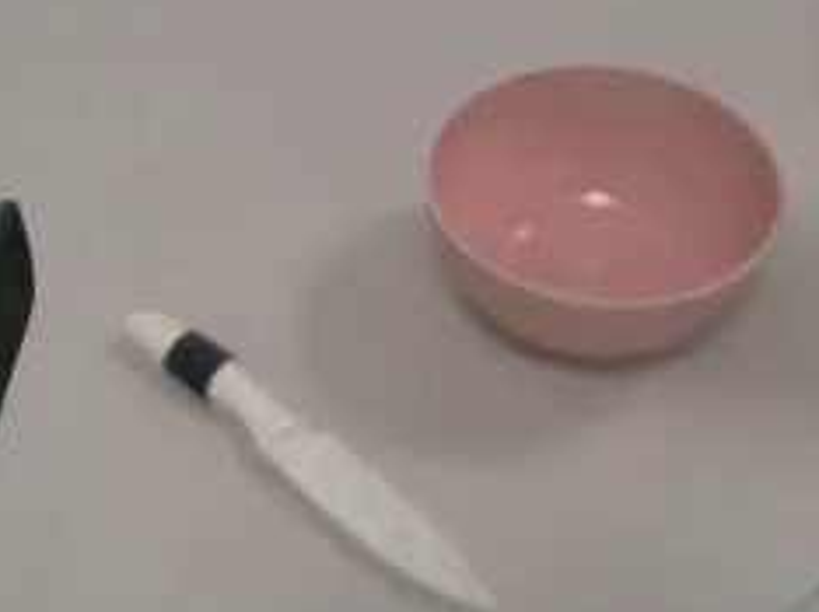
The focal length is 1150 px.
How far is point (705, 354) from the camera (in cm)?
51.1
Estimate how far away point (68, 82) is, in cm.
65.6
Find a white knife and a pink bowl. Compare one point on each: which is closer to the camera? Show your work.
White knife: pixel (309, 459), depth ≈ 45.7 cm
Pink bowl: pixel (607, 183), depth ≈ 54.4 cm
Depths: 45.7 < 54.4
Answer: white knife
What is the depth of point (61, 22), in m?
0.701
